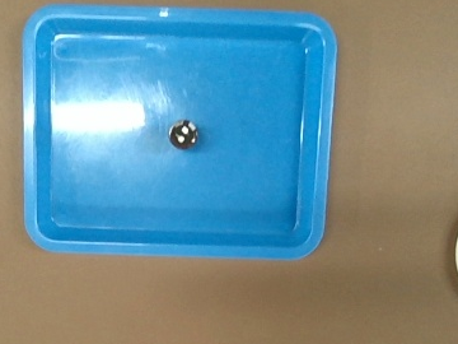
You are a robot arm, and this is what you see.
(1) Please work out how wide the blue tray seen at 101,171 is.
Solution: Roughly 0.336 m
